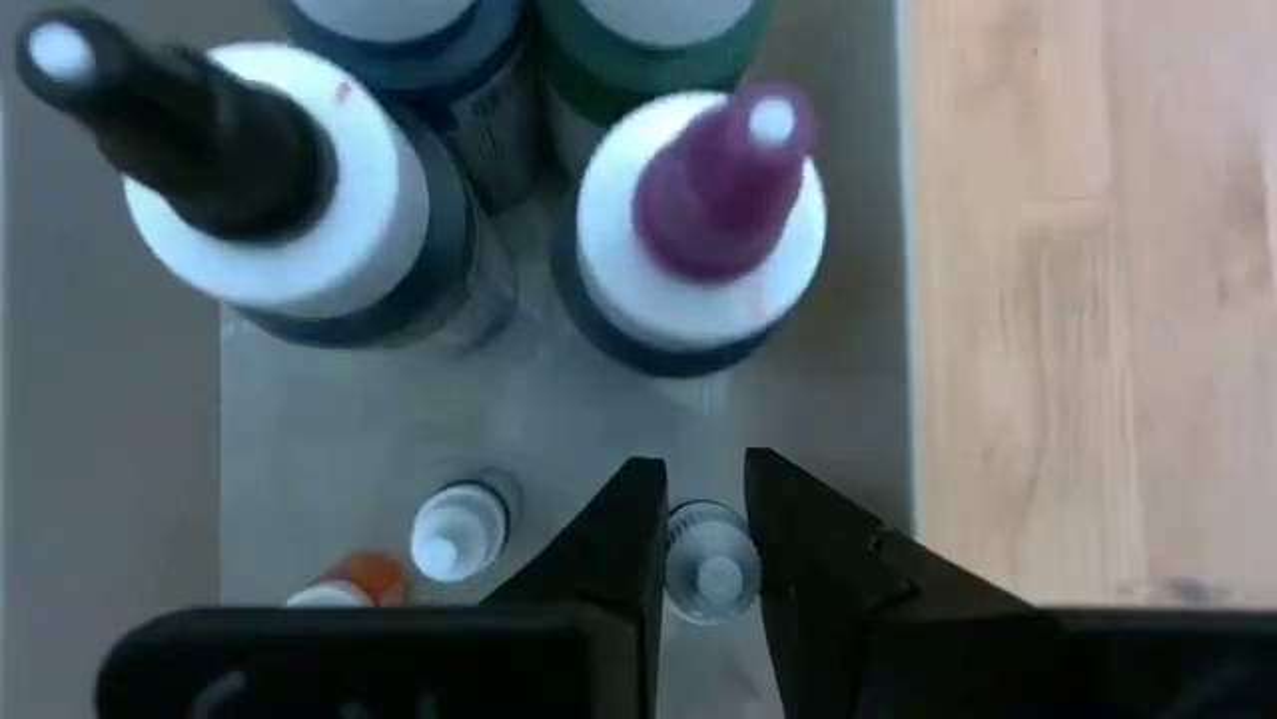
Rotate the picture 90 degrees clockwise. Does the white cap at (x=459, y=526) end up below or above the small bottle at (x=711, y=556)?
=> Above.
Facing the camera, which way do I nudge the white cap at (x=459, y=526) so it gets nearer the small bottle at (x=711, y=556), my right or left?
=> Left.
